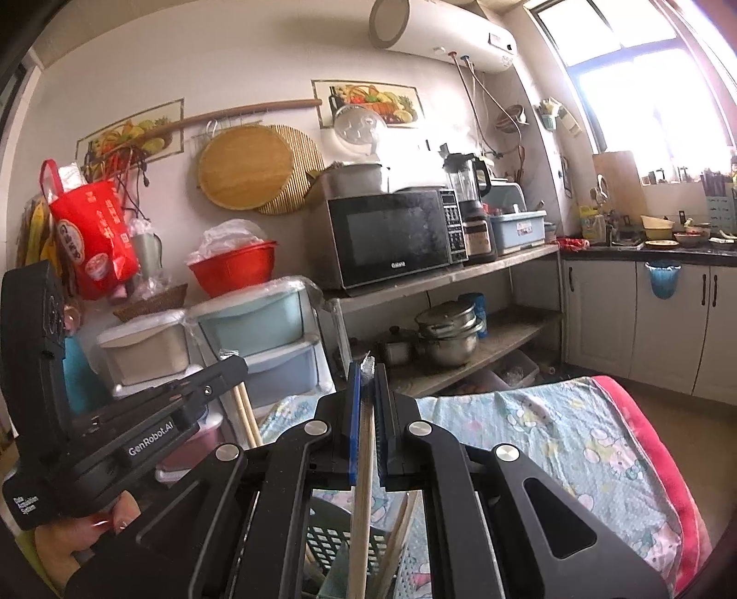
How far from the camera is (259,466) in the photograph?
0.063 meters

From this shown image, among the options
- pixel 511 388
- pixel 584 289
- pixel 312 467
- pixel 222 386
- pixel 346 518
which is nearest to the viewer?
pixel 312 467

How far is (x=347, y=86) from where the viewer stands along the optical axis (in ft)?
3.476

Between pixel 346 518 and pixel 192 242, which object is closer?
pixel 346 518

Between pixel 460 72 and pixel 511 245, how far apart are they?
1054mm

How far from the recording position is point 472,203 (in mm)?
962

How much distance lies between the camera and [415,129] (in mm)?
1217

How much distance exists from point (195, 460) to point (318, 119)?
1.374 meters

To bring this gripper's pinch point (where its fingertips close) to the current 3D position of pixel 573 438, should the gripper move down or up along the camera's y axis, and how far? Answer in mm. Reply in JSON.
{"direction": "down", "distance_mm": 180}

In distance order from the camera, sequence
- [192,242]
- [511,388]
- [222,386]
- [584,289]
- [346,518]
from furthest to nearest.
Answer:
1. [584,289]
2. [511,388]
3. [192,242]
4. [346,518]
5. [222,386]

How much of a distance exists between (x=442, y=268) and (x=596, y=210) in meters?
1.268

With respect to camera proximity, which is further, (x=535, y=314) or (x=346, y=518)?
(x=535, y=314)

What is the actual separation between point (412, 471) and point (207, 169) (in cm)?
113.6

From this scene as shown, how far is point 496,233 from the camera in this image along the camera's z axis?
1043 mm

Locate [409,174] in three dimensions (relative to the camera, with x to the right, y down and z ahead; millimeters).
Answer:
(205, -601, 1218)

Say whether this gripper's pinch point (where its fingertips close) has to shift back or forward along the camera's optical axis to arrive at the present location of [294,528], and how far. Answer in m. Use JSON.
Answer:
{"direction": "back", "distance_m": 0.089}

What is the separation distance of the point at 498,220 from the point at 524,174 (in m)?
0.743

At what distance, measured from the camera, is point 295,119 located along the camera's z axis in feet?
3.247

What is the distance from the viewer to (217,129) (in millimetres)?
868

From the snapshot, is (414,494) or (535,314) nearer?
(414,494)

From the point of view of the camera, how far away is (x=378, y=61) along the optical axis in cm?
109.8

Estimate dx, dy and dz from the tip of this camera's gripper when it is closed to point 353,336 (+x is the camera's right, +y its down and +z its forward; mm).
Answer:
(-53, 99, 1025)

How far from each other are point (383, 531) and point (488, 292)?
1467 millimetres

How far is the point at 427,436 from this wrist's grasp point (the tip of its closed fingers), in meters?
0.060

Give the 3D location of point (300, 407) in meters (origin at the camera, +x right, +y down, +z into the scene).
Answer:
(-0.155, 0.247, 0.629)

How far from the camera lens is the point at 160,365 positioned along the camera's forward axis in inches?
24.96

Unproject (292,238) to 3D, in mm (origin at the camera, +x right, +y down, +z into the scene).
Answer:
(-282, -245, 1042)
